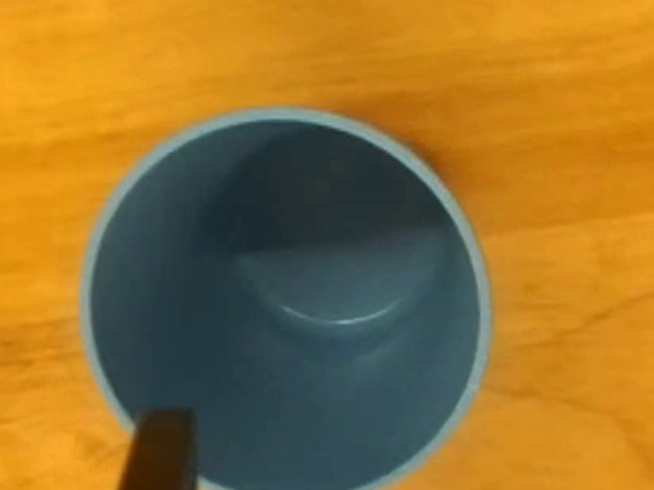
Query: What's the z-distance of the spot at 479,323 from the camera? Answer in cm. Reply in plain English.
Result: The distance between the lens and the spot at 479,323 is 22.2 cm.
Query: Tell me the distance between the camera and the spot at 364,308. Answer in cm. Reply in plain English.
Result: The depth of the spot at 364,308 is 29.6 cm.
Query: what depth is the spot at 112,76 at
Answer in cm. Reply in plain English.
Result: The z-distance from the camera to the spot at 112,76 is 29.2 cm.
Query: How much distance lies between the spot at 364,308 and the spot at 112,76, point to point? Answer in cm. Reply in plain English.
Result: The distance of the spot at 364,308 from the spot at 112,76 is about 8.6 cm.
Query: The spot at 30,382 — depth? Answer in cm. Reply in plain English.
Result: Seen from the camera, the spot at 30,382 lies at a depth of 31.4 cm.
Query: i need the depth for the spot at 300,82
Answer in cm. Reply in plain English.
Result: The camera sees the spot at 300,82 at a depth of 28.5 cm.
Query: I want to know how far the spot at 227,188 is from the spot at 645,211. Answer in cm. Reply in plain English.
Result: Going straight from the spot at 227,188 to the spot at 645,211 covers 10.2 cm.
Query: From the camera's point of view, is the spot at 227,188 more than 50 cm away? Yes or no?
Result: No
